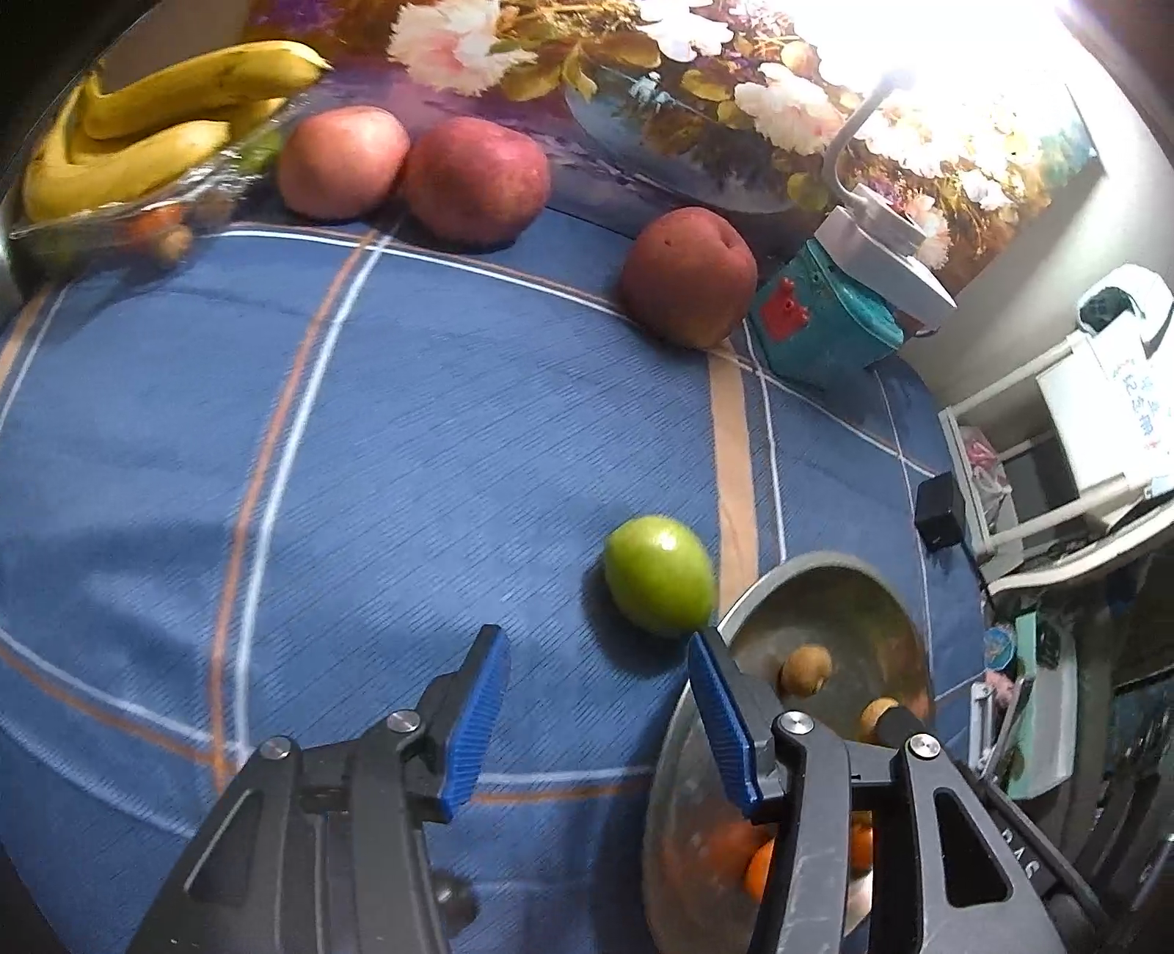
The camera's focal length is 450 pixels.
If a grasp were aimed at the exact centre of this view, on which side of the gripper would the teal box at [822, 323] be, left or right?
Right

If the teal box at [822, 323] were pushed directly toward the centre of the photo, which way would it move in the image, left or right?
Left

